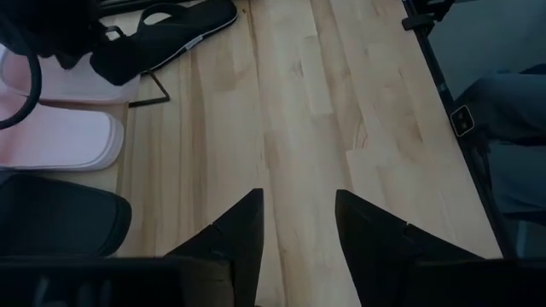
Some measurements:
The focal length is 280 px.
L/R offset to the flip-flop at pixel (65, 140) - 0.30m to the left
fingertips to the flip-flop at pixel (65, 140) along approach axis - 0.27m
